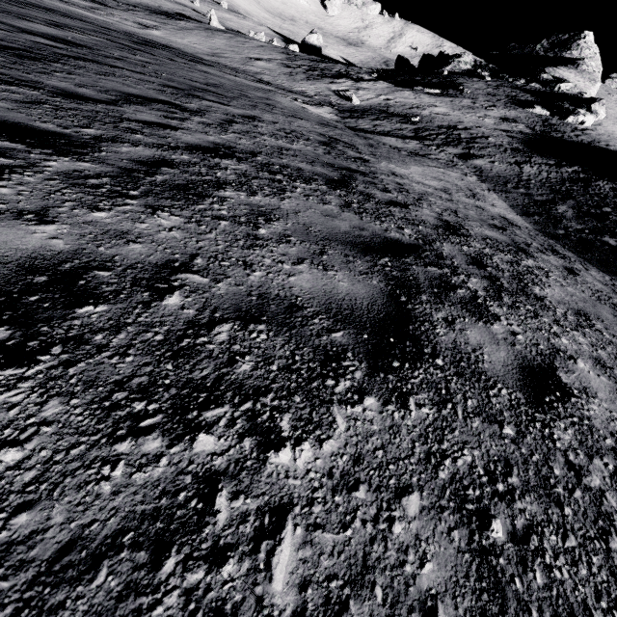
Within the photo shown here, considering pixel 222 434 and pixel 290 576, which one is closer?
pixel 290 576

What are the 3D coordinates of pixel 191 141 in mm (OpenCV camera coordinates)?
(-1747, -2495, 4602)

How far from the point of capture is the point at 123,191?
259cm

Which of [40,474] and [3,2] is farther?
[3,2]

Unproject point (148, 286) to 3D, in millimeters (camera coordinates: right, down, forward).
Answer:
(-901, -122, 1742)

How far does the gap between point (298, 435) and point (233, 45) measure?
113ft

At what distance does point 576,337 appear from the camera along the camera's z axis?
10.4 ft

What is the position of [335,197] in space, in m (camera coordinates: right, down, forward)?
(0.41, -1.67, 4.63)

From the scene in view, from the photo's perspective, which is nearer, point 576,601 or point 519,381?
point 576,601

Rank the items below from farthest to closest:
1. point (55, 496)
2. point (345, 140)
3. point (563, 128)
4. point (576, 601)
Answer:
point (563, 128) → point (345, 140) → point (576, 601) → point (55, 496)

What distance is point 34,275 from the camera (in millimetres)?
1545

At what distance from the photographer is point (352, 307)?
224cm

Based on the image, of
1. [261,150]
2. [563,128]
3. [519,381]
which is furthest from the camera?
[563,128]

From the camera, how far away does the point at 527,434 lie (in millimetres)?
1723

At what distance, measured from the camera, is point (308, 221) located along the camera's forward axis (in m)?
3.42

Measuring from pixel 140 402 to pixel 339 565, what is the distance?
0.90 metres

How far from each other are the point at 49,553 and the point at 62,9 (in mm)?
26928

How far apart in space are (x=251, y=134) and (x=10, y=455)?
22.4ft

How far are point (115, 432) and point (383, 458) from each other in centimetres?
105

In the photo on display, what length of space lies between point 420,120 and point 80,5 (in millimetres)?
25592

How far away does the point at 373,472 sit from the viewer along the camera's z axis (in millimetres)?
1255

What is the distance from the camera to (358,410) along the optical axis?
58.7 inches

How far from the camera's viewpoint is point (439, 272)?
11.1ft
